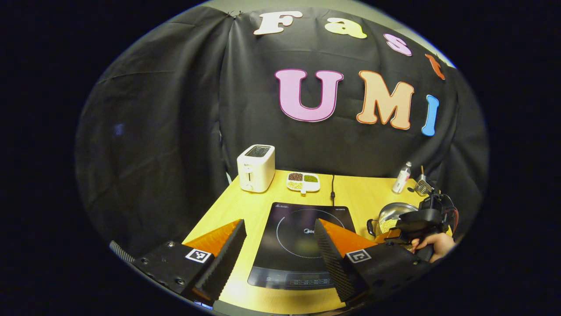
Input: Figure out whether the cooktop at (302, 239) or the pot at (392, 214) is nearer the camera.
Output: Of the two, the pot at (392, 214) and the cooktop at (302, 239), the one nearest the camera is the cooktop.
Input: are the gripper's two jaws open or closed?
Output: the jaws are open, with a wide gap between them.
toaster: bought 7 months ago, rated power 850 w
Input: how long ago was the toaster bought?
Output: 7 months ago
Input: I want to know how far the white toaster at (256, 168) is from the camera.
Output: The camera sees the white toaster at (256, 168) at a depth of 52.4 cm.
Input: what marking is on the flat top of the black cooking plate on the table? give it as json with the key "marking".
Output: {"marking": "a thin circle with a brand logo"}
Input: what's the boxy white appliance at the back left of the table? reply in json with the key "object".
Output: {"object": "toaster"}
